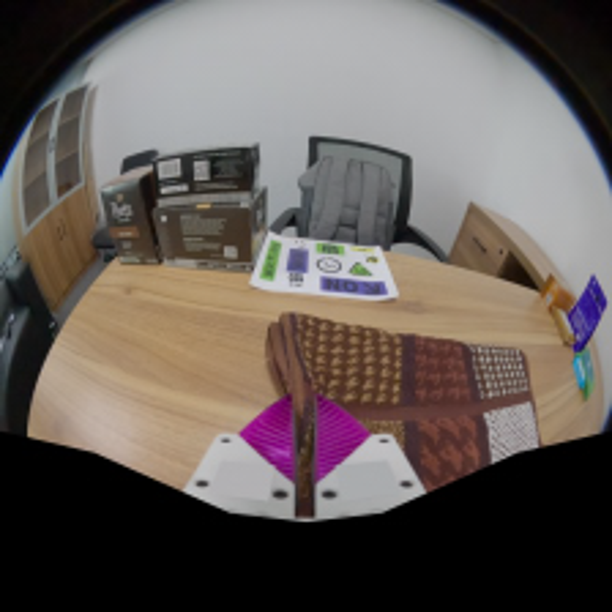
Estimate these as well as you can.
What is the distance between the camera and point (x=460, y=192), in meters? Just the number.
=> 1.236
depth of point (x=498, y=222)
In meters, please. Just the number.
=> 0.781
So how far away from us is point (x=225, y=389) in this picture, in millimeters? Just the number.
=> 198
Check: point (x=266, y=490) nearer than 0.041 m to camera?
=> No.
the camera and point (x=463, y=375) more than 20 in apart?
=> No.
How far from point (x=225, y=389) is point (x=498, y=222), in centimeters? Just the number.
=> 122.0
